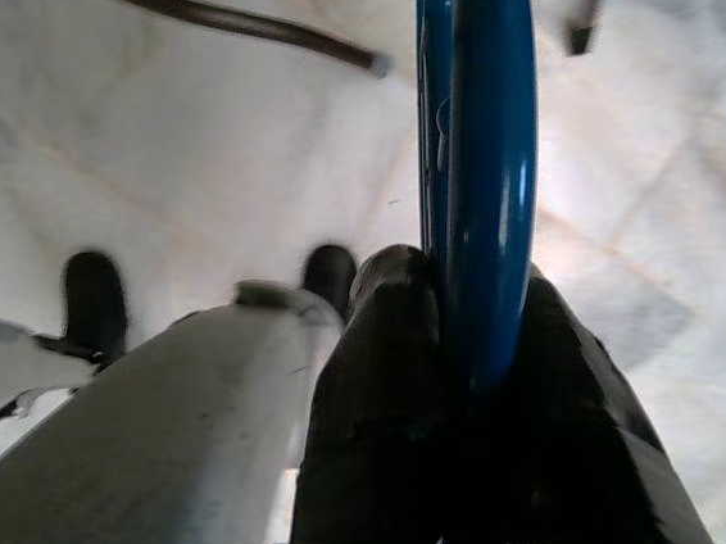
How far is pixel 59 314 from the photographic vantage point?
59.8 centimetres

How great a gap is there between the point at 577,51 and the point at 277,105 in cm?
34.4

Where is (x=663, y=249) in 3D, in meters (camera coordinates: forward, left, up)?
(0.606, -0.352, 0.026)

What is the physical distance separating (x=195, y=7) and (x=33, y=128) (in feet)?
0.843

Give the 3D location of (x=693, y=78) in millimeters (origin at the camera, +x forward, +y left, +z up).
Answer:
(594, -380, 222)

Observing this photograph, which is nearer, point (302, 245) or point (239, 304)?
point (239, 304)

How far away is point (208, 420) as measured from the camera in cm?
14.9

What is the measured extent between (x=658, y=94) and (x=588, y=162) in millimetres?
112

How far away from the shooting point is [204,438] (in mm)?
142

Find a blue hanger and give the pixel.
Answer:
(490, 158)

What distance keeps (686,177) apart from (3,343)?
694mm

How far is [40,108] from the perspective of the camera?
586 mm

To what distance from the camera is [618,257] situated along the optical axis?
605 mm

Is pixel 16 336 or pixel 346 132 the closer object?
pixel 16 336

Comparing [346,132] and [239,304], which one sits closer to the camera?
[239,304]

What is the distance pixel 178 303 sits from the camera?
23.49 inches

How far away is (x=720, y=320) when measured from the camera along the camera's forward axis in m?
0.612

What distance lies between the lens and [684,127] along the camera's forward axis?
597mm
